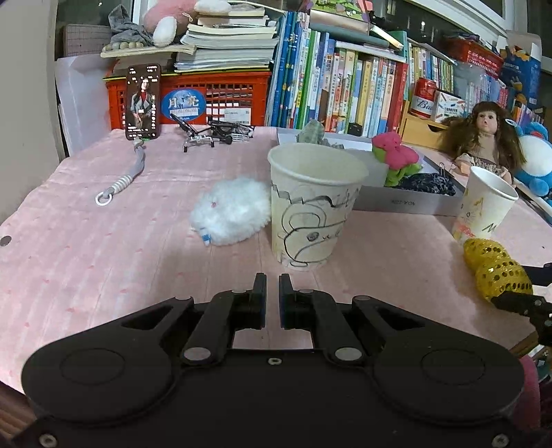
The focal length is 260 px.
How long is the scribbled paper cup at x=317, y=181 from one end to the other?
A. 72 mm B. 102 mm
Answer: B.
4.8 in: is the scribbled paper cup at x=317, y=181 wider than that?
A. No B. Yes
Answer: A.
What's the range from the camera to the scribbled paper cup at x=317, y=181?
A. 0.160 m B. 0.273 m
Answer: A.
